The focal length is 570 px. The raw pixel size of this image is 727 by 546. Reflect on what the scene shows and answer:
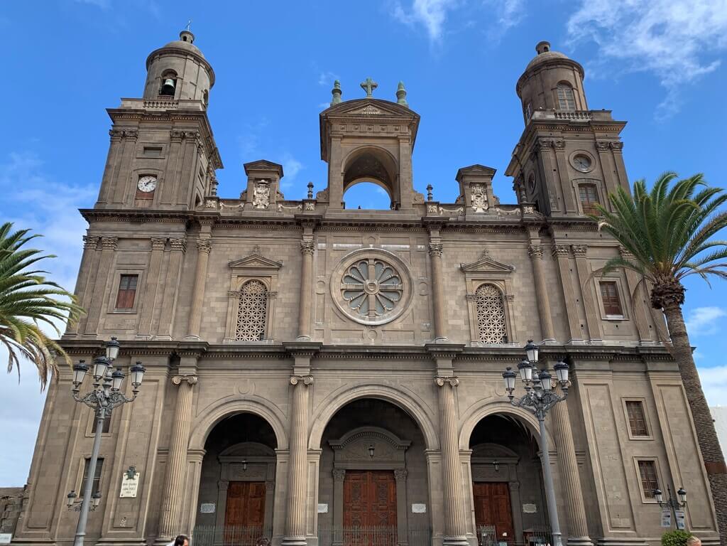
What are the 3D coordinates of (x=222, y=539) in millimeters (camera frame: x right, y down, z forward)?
(-5492, 10361, 22031)

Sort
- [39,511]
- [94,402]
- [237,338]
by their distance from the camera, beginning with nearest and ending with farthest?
1. [94,402]
2. [39,511]
3. [237,338]

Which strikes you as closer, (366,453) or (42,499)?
(42,499)

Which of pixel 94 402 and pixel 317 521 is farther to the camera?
pixel 317 521

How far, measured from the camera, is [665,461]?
21250 millimetres

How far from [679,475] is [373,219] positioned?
51.3 feet

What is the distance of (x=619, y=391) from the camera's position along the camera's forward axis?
22.3 metres

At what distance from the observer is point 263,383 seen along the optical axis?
872 inches

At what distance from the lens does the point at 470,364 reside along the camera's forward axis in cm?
2269

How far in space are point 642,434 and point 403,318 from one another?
10259mm

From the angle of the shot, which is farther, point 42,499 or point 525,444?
point 525,444

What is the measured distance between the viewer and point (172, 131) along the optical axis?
88.8 feet

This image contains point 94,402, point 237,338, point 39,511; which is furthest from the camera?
point 237,338

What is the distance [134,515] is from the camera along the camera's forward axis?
64.2 feet

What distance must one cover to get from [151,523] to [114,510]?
4.39ft

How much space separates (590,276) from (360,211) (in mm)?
10296

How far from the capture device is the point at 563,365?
15117 millimetres

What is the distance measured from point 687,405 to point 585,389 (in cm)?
411

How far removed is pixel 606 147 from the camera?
2788 centimetres

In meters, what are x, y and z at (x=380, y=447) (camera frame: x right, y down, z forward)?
(0.73, 7.30, 23.69)

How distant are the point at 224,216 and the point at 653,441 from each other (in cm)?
1973

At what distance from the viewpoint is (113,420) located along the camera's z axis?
2092cm

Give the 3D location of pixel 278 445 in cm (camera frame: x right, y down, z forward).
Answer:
(-317, 642, 2109)
